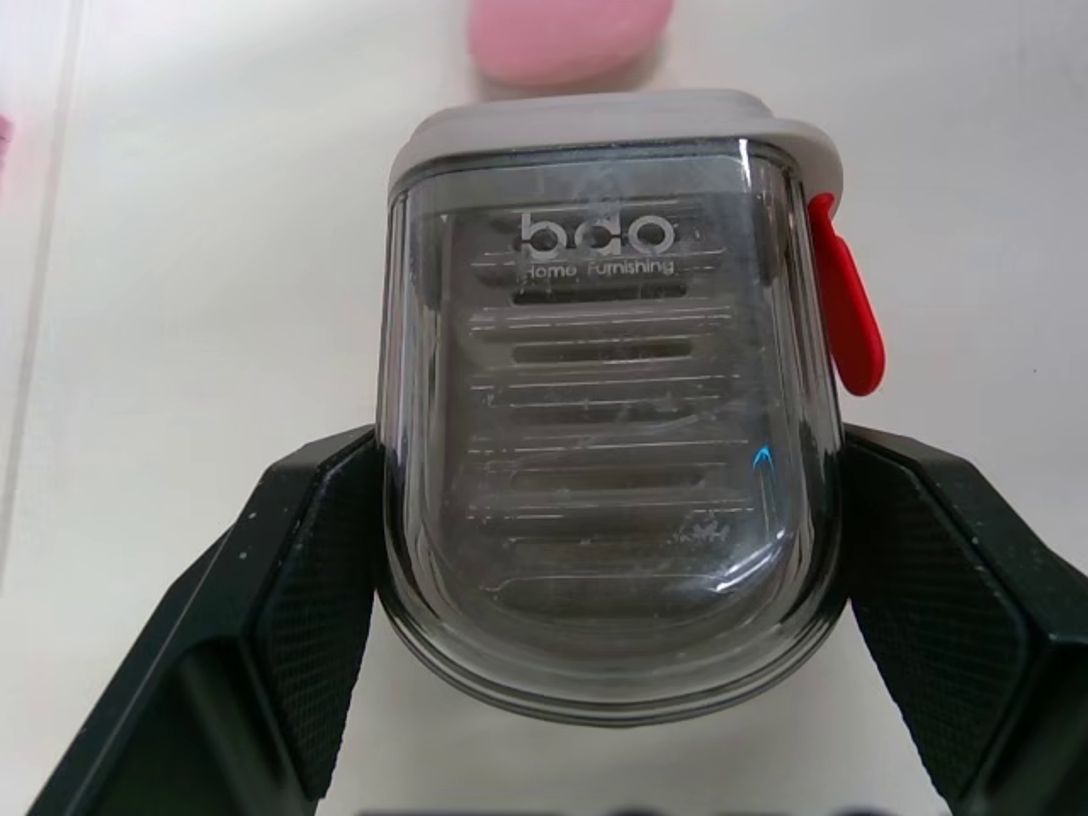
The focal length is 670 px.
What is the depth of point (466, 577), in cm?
8.5
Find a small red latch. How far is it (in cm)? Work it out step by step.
Location: (847, 313)
Edge pixels: (819, 196), (868, 393)
Size in the image = √((868 - 819)² + (393 - 196)²) = 203 px
Real size ≈ 3.2 cm
Distance = focal length · real size / size in the image = 670 · 3.2 / 203 = 10.6 cm
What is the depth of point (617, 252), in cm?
9.5
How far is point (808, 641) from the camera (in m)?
0.086
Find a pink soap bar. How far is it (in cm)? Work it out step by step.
Location: (522, 41)
Edge pixels: (470, 42), (655, 42)
Size in the image = 655 - 470 = 185 px
Real size ≈ 4.7 cm
Distance = focal length · real size / size in the image = 670 · 4.7 / 185 = 17.0 cm
